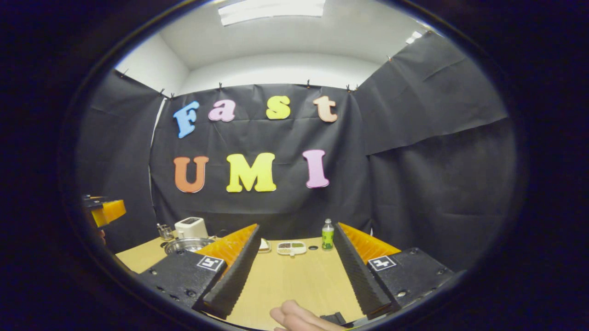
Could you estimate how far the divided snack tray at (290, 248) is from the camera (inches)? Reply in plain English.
I'd say 28.1 inches.

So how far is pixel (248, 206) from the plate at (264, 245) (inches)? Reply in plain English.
Straight line: 14.9 inches.

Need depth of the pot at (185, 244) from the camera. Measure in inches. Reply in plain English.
That's 17.9 inches.

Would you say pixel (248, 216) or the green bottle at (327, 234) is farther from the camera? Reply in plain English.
Pixel (248, 216) is farther.

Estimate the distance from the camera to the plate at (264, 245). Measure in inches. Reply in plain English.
I'd say 28.0 inches.

